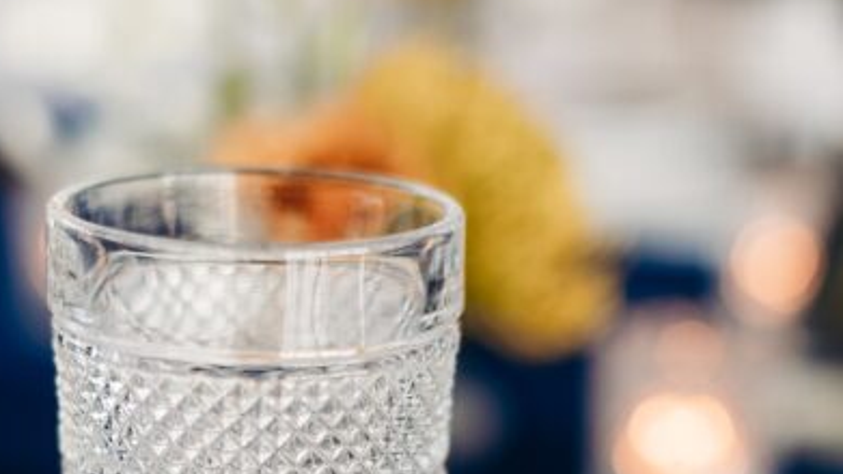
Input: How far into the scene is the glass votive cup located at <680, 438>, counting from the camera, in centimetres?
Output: Close to 76.7 cm.
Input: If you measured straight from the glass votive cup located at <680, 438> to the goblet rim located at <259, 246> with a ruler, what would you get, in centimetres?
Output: I'd say 32.3 cm.
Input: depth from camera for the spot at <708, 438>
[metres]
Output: 0.769 m, roughly.
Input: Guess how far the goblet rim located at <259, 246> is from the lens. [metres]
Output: I'd say 0.466 m.
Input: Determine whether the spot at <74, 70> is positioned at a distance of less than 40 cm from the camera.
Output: no
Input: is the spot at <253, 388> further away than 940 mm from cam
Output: no
